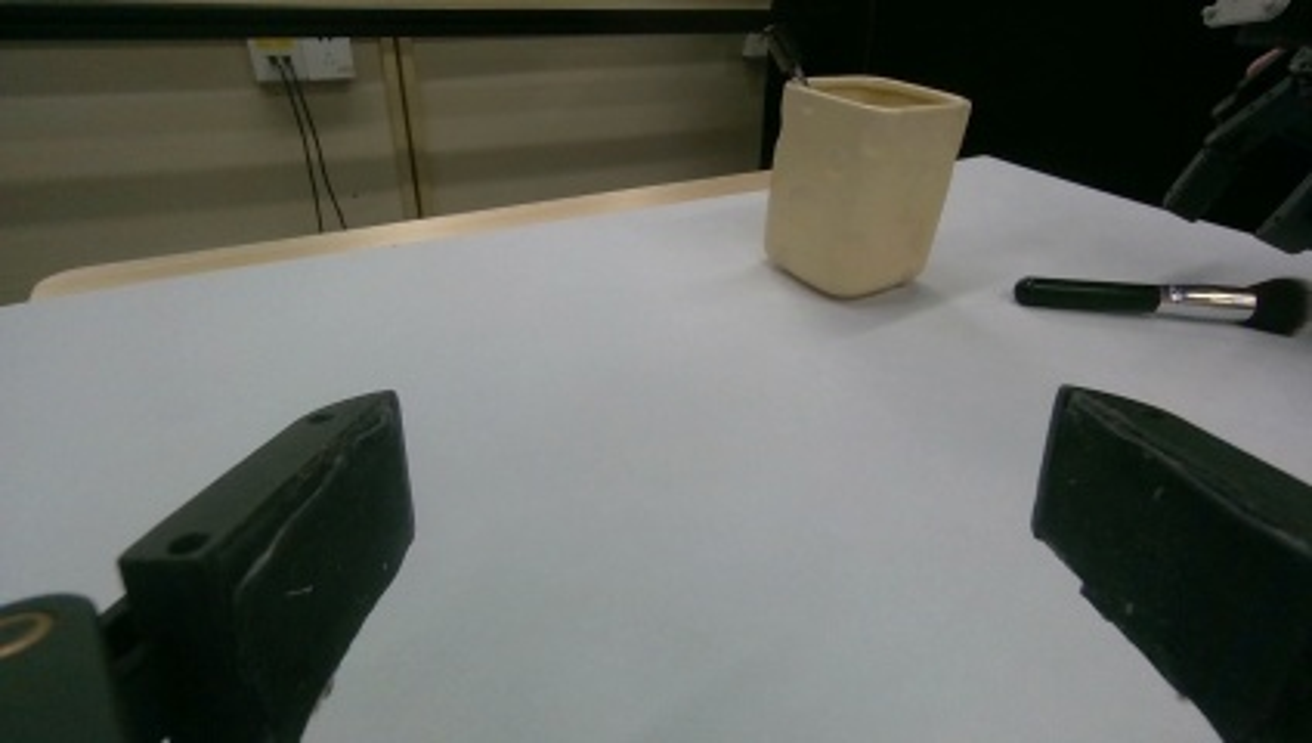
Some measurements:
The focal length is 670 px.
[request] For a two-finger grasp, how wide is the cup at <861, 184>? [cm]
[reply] about 10 cm
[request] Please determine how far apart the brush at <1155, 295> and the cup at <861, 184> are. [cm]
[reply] about 19 cm
